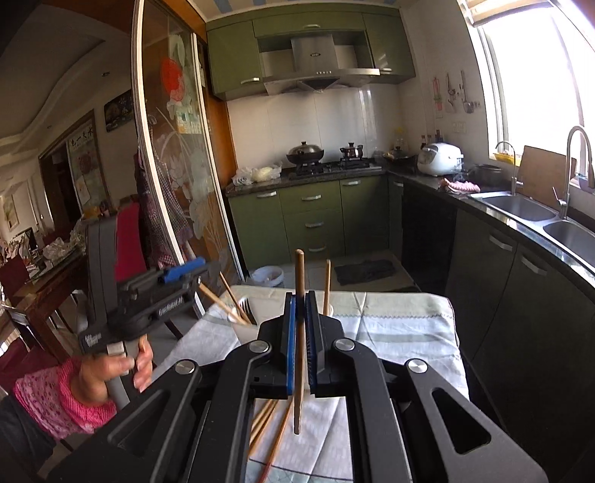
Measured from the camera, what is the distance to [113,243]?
147 millimetres

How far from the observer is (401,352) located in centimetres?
37.2

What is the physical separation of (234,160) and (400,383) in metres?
2.32

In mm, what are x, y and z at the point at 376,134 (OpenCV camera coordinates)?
(783, -1062, 2072)

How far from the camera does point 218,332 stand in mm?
502

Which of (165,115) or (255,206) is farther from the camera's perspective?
(255,206)

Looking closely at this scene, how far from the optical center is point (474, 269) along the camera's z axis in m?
0.81

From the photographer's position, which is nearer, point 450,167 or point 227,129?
point 450,167

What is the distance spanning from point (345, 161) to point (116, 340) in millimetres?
2046

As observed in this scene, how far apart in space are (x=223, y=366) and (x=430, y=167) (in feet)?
5.25

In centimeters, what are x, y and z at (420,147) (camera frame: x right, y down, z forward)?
(105.5, -80.2, 169.6)

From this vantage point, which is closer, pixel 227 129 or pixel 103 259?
pixel 103 259

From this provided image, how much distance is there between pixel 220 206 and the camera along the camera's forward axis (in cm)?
166.9

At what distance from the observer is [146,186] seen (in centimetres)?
102.9

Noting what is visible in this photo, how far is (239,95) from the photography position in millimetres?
1787

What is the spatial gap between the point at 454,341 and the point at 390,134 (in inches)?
87.70

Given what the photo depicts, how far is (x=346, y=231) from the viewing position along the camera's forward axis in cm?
191.0

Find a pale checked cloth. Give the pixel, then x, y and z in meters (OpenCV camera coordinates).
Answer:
(393, 328), at (0.199, 0.179, 0.432)

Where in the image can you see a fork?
(247, 310)
